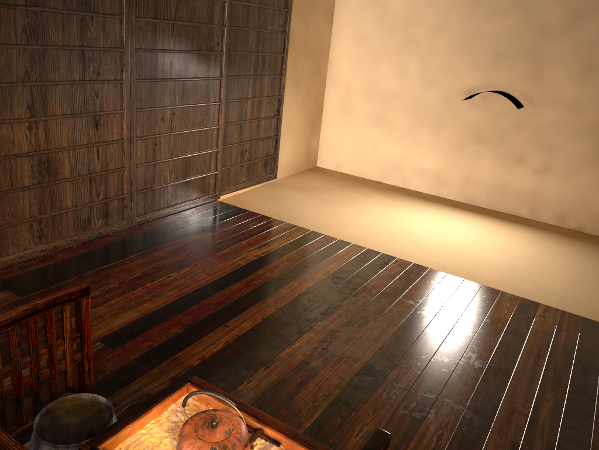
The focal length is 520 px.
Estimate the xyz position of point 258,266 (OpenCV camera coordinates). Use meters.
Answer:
(-0.26, 0.36, 3.28)

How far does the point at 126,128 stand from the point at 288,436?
249 cm

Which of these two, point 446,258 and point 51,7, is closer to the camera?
point 51,7

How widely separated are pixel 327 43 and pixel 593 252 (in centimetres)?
322

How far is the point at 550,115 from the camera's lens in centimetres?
457

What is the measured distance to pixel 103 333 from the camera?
243cm

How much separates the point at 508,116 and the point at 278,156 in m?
2.18

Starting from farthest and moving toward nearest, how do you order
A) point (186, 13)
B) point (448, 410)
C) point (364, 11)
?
point (364, 11) → point (186, 13) → point (448, 410)

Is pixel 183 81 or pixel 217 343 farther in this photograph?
pixel 183 81

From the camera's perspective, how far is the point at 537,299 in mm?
3346

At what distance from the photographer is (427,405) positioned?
2.18 metres

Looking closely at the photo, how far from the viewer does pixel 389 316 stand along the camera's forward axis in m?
2.85

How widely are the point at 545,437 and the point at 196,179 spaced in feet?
9.82

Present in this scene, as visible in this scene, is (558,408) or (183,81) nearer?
(558,408)

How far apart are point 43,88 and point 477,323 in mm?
2734

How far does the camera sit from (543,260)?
3952 mm

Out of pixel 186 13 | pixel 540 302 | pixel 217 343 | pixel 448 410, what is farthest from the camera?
pixel 186 13

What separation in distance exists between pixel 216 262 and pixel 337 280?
0.77 meters

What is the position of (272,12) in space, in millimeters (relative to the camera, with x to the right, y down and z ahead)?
(-237, -1714, 4511)

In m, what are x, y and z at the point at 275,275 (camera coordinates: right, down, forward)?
(-0.15, 0.40, 3.18)

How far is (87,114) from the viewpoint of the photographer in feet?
10.3

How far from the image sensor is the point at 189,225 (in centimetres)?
380

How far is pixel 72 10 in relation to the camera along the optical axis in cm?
289
